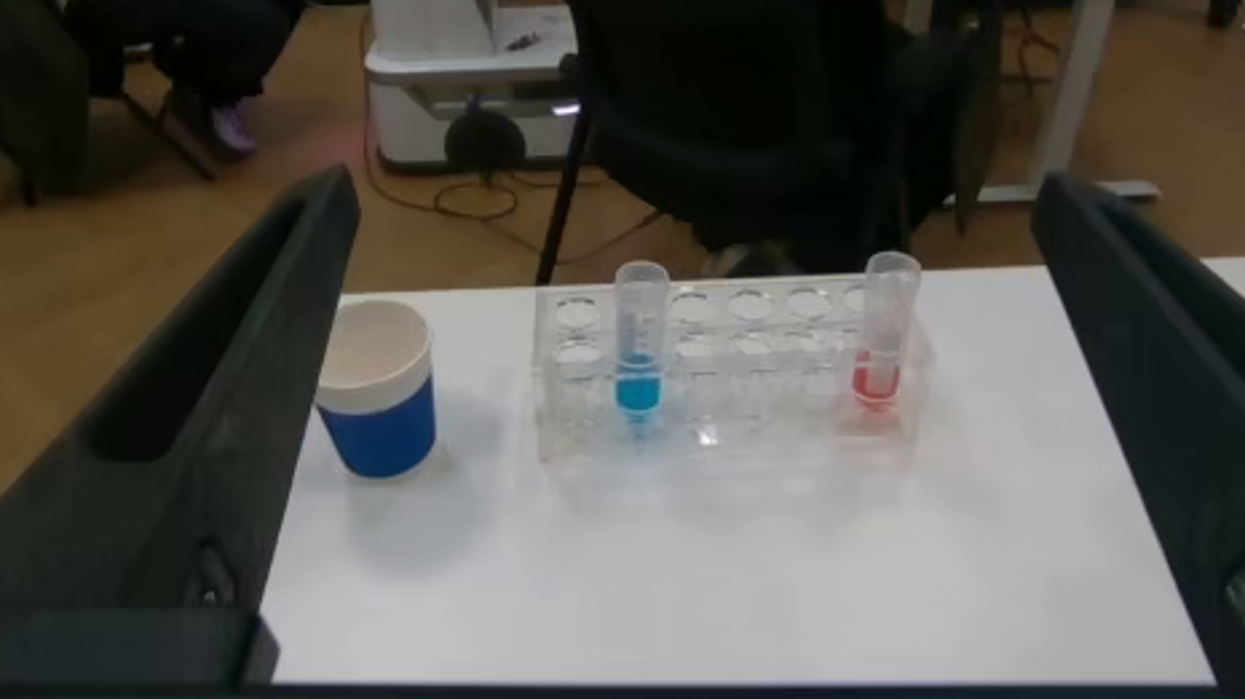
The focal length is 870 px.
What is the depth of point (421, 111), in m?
2.151
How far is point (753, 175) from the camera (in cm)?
120.1
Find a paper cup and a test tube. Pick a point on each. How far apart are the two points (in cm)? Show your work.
Paper cup: at (378, 368), depth ~ 49.2 cm
Test tube: at (895, 271), depth ~ 48.4 cm
Difference in the image plane ~ 29.7 cm
Depth difference = 49.2 - 48.4 = 0.8 cm
Total distance = sqrt(difference in the image plane**2 + depth difference**2) = sqrt(29.7**2 + 0.8**2) = 29.7 cm
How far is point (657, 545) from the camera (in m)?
0.480
